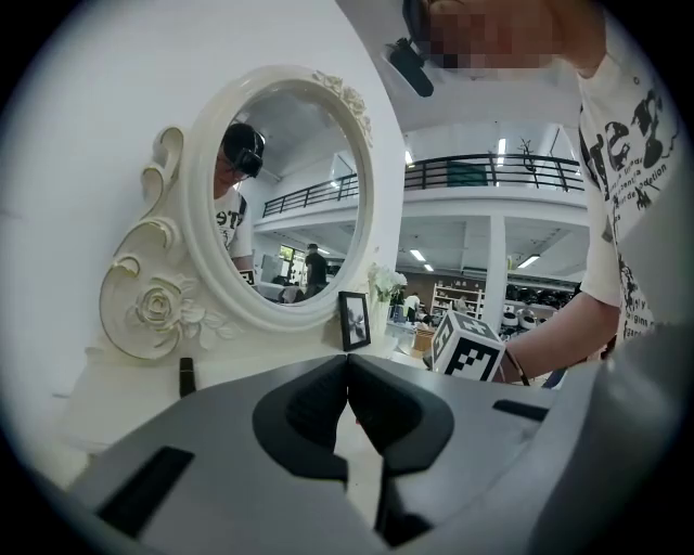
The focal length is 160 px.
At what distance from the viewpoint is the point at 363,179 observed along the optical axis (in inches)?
21.70

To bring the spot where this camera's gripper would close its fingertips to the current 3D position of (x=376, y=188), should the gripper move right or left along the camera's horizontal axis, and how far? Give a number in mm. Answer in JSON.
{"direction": "right", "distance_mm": 106}

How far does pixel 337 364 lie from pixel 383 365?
2.8cm

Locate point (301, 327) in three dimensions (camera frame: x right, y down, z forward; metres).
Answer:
(-0.100, 0.116, 0.350)

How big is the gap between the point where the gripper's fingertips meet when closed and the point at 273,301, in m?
0.254

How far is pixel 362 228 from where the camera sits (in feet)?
1.869

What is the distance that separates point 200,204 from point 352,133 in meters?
0.536

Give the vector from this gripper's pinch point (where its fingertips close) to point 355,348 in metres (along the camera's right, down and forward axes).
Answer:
(0.015, 0.145, 0.315)

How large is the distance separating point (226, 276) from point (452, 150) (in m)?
4.727

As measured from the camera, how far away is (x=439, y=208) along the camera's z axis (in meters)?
2.563

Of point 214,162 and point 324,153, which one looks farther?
point 324,153

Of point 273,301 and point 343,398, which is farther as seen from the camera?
point 273,301

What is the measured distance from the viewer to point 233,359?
0.778 ft

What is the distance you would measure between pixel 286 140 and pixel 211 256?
0.311 metres

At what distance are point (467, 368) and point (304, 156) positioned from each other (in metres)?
0.516

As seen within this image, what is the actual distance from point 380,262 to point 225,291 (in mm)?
571

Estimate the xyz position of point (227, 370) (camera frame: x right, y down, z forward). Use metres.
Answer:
(-0.191, 0.151, 0.206)

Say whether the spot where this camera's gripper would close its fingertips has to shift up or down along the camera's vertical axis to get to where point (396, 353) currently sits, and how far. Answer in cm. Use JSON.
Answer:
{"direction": "down", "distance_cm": 30.1}

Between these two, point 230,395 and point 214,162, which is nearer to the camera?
point 230,395

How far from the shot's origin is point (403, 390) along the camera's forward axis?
6.3 centimetres

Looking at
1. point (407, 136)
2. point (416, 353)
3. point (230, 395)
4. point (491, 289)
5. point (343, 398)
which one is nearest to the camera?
point (230, 395)

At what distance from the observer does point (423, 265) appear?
5.283m

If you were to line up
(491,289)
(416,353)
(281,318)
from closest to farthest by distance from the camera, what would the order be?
(281,318)
(416,353)
(491,289)

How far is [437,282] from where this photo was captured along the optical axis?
5.536 meters

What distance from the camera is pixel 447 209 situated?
2.483 meters

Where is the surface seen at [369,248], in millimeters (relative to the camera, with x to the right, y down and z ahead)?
(79, -97, 569)

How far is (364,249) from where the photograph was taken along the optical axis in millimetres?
547
